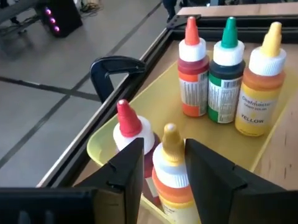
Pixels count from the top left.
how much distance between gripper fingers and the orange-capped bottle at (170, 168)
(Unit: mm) ~11 mm
